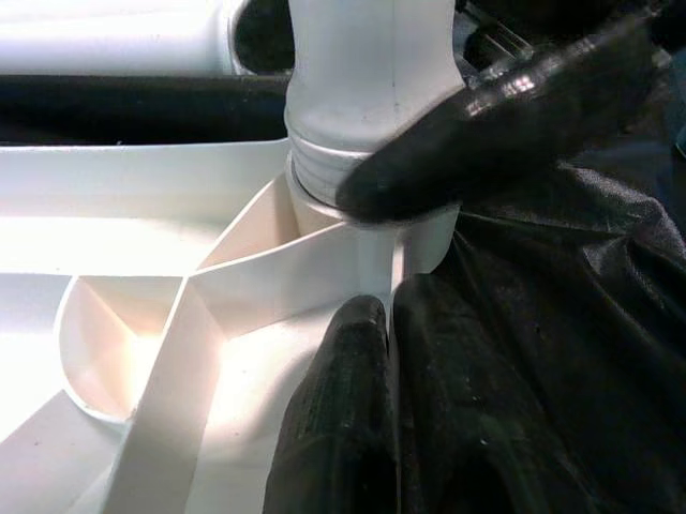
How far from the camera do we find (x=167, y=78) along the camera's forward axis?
0.220 m

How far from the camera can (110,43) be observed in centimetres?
22.1

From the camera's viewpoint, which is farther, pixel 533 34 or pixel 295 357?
pixel 295 357

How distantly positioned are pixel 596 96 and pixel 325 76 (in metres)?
0.054

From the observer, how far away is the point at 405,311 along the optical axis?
84 millimetres

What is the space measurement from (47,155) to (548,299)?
20.8cm

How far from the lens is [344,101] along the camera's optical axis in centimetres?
9.7

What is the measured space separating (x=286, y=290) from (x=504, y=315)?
0.076 metres

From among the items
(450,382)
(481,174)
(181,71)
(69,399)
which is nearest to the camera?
(450,382)

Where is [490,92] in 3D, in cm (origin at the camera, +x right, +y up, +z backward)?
(2.7, 3.0, -8.0)

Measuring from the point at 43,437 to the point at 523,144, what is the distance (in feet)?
0.477

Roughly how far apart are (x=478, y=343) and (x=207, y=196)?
0.153 m

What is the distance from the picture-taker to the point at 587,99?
8.2 cm

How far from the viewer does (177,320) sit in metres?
0.126

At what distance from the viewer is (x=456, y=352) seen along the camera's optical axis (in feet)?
0.217

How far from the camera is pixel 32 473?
0.121 meters

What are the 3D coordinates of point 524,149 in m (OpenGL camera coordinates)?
(0.035, 0.020, -0.084)

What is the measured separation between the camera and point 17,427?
121mm

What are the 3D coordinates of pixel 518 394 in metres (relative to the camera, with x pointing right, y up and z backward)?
(0.024, -0.020, -0.060)

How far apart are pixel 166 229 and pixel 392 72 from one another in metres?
0.146

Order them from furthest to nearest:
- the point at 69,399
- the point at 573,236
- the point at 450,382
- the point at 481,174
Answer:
the point at 573,236, the point at 69,399, the point at 481,174, the point at 450,382

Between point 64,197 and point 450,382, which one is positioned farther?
point 64,197

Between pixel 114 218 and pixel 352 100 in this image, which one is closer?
pixel 352 100
